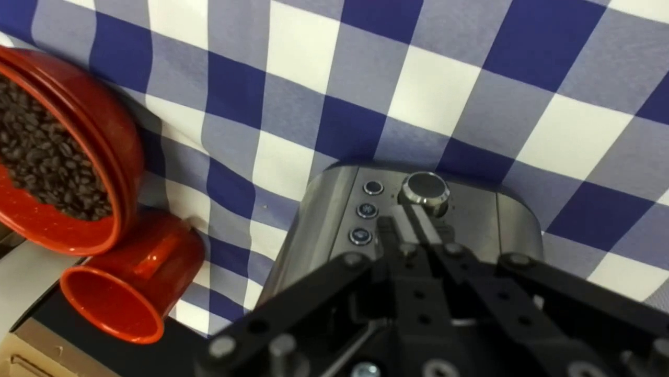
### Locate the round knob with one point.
(426, 189)

